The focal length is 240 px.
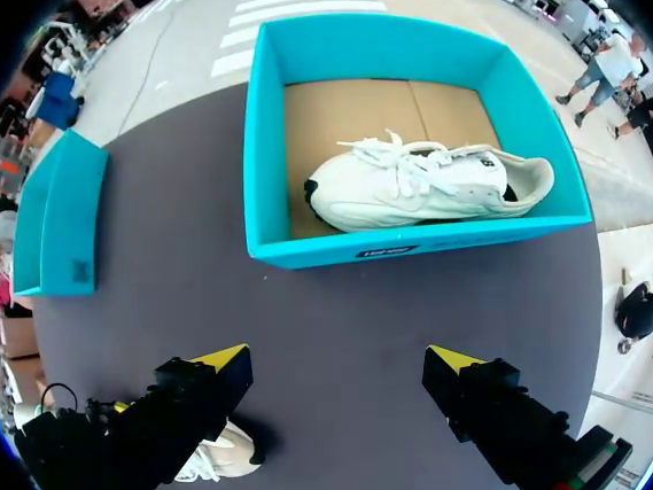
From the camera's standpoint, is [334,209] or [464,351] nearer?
[334,209]

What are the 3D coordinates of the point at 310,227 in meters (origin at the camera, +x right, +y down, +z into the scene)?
(-0.020, -0.021, 0.298)

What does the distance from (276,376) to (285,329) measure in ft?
0.219

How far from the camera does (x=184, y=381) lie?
60mm

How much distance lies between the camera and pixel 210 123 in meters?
0.333

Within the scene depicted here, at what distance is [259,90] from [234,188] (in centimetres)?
15.5

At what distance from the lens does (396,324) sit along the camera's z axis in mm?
279

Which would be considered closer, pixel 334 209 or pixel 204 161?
pixel 334 209

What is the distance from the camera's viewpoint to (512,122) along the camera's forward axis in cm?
26.3

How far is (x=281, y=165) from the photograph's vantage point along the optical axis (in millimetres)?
282

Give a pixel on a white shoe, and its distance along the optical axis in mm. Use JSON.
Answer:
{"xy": [426, 186], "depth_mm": 212}

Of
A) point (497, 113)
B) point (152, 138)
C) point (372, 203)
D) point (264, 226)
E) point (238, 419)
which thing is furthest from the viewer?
point (152, 138)

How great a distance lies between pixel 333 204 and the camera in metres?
0.238

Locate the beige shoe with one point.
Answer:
(214,456)

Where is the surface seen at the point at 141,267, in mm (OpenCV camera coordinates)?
(-295, 30, 301)

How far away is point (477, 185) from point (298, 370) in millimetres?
294

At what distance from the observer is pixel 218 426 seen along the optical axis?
0.065 m

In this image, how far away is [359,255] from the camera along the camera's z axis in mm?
230

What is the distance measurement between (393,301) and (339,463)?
0.263 meters
